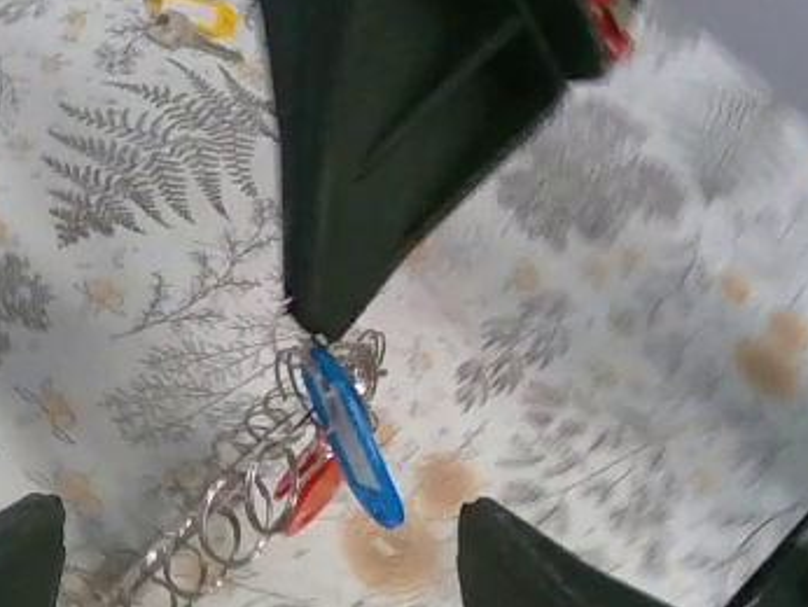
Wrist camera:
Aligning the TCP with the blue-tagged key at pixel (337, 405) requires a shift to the right.
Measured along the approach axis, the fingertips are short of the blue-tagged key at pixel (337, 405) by 5 cm.
